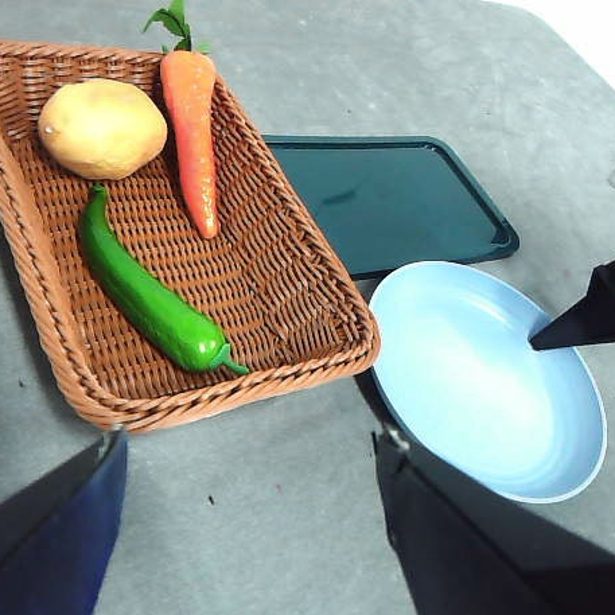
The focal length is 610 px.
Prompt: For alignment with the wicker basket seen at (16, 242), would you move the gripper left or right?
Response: left

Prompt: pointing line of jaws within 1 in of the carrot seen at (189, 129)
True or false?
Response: false

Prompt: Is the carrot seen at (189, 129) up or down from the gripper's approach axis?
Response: up

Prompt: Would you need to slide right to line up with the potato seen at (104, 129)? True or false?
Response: false

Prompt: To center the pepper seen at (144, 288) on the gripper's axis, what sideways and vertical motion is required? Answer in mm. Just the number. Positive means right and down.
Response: (-64, 33)

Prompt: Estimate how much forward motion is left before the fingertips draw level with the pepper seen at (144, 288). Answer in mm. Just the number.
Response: 231

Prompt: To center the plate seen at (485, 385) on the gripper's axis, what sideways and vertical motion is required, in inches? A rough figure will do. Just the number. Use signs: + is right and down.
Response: (7, 5)

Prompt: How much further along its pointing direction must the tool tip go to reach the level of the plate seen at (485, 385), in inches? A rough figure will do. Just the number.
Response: 13

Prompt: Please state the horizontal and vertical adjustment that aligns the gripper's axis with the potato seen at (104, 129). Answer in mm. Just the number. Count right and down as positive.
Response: (-95, -51)

